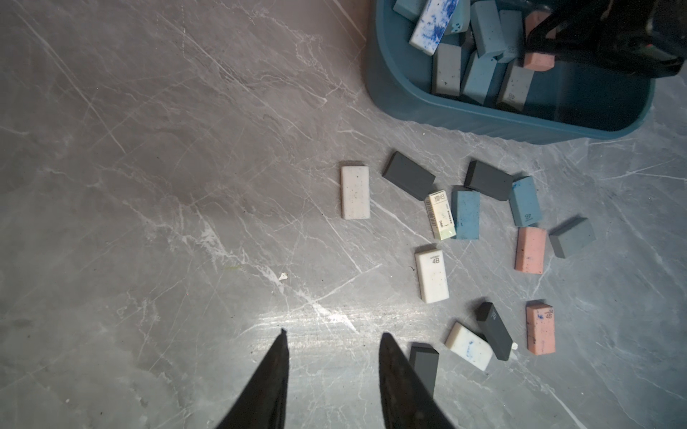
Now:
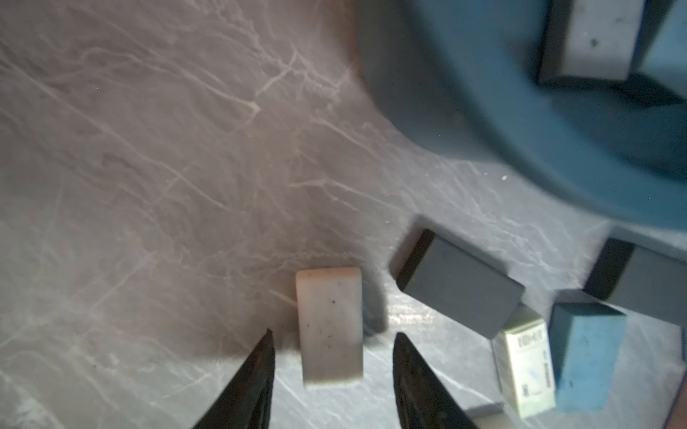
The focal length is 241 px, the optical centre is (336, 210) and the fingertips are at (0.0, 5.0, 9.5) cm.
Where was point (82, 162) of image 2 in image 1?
[255, 116]
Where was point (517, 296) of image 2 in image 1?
[432, 180]
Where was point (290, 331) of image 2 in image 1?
[335, 198]
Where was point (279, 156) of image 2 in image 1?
[334, 119]
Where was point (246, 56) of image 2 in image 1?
[323, 81]
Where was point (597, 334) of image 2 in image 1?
[468, 199]
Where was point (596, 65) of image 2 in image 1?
[447, 90]
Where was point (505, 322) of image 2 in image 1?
[429, 192]
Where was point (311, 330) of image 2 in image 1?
[348, 189]
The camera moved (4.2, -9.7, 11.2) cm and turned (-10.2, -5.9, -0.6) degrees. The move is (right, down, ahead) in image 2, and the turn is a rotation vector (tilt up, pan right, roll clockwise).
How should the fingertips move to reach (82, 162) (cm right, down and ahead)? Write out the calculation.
Match in image 1: (255, 116)
Lens distortion: small
Without the rotation = (255, 116) rotated by (10.2, 5.9, 0.6) degrees = (277, 65)
Shift in x = 277 - 82 = 195 px
Pixels from centre = 277 - 336 = -59 px
Depth = (focal length * move right - pixels from centre * move ahead) / shift = (241 * 4.2 - (-59) * 11.2) / 195 = (1012.2 - (-660.8)) / 195 = 1673 / 195 = 8.6 cm
Right of the camera = (x - centre x) * depth / focal length = (82 - 336) * 8.6 / 241 = -9.1 cm
Down from the camera = (y - centre y) * depth / focal length = (162 - 210) * 8.6 / 241 = -1.7 cm
Offset = (right, down, depth) - fingertips = (-9.1, -1.7, 8.6) - (0.0, 5.0, 9.5) = (-9.1, -6.7, -0.9) cm
Is that point where the fingertips would close? no
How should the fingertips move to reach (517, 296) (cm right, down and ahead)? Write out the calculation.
Match in image 1: (432, 180)
Lens distortion: small
Without the rotation = (432, 180) rotated by (10.2, 5.9, 0.6) degrees = (467, 133)
Shift in y = 133 - 296 = -163 px
Pixels from centre = 133 - 210 = -77 px
Depth = (focal length * move down - pixels from centre * move ahead) / shift = (241 * (-9.7) - (-77) * 11.2) / (-163) = (-2337.7 - (-862.4)) / (-163) = -1475.3 / (-163) = 9.1 cm
Right of the camera ≈ 6.9 cm
Down from the camera ≈ 3.1 cm
Offset = (right, down, depth) - fingertips = (6.9, 3.1, 9.1) - (0.0, 5.0, 9.5) = (6.9, -1.9, -0.4) cm
Is that point where the fingertips would close? no
